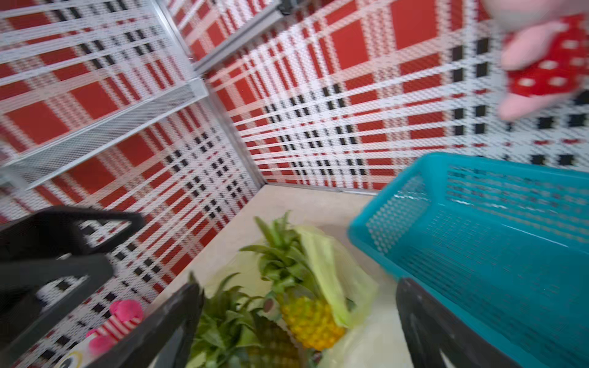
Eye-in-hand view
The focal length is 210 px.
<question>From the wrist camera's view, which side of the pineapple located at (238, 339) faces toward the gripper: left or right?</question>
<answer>Right.</answer>
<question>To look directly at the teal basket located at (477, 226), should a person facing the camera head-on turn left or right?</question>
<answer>Left.</answer>
